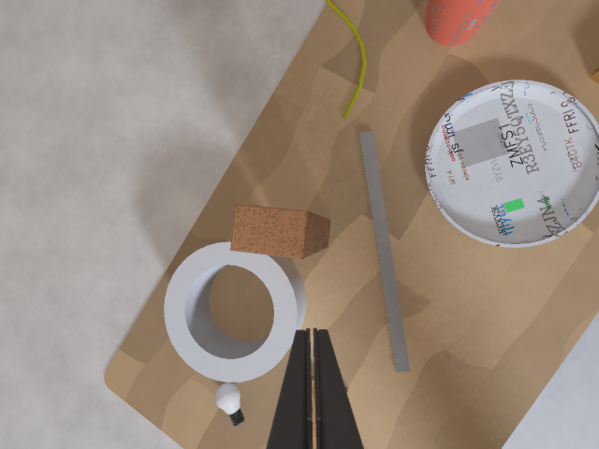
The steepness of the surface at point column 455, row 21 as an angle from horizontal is 87°.
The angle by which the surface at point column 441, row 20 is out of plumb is 3°.
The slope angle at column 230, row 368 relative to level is 0°.
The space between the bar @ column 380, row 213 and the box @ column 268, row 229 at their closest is 3.7 cm.
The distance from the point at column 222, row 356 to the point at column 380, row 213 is 18.0 cm.
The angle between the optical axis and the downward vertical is 10°.
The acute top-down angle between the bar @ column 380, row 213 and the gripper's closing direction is 83°.
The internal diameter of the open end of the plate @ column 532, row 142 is 13.1 cm.
